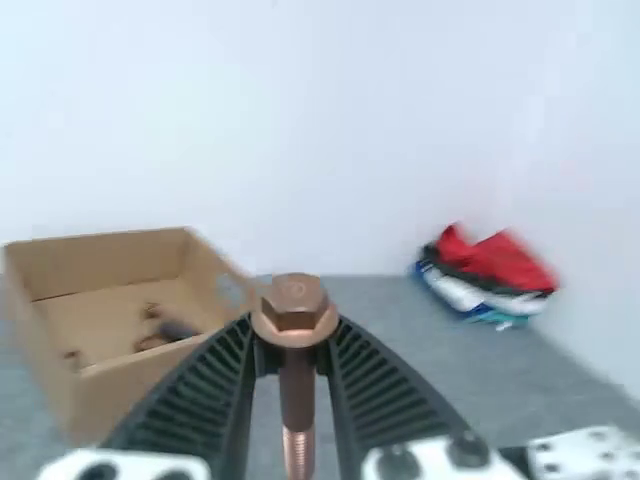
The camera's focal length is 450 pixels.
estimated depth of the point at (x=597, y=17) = 667 mm
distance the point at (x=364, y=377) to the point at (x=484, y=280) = 649 mm
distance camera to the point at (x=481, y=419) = 484 mm
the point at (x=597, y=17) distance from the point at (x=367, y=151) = 403 mm
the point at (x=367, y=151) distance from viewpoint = 633 mm
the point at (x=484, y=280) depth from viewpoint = 696 mm
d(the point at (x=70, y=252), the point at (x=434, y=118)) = 506 mm
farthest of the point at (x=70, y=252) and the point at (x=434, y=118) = the point at (x=434, y=118)
